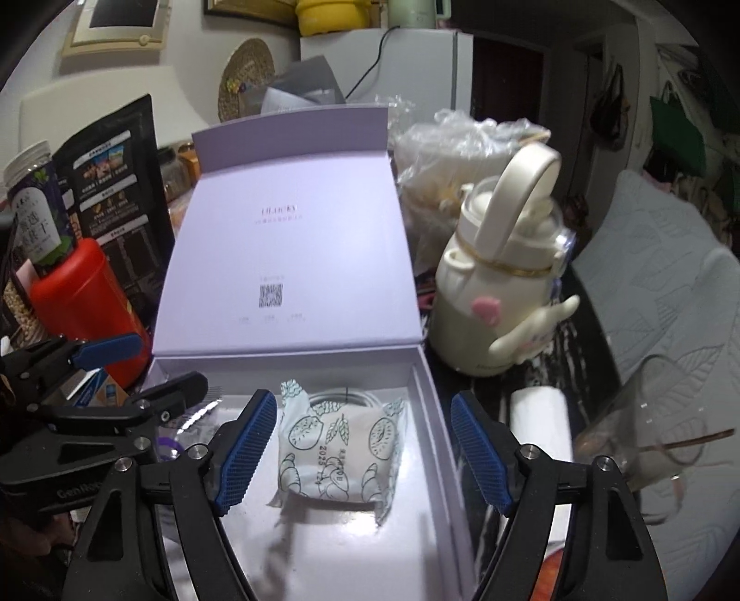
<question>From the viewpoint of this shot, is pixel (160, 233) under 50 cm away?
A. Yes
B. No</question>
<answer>A. Yes</answer>
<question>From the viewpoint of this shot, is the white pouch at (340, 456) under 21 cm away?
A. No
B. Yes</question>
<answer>B. Yes</answer>
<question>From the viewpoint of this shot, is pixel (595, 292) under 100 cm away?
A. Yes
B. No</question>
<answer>A. Yes</answer>
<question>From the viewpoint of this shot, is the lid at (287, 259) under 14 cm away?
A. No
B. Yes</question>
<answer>A. No</answer>
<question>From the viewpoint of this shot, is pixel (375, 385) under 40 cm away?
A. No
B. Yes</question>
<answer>B. Yes</answer>
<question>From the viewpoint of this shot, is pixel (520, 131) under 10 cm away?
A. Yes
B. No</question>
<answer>B. No</answer>
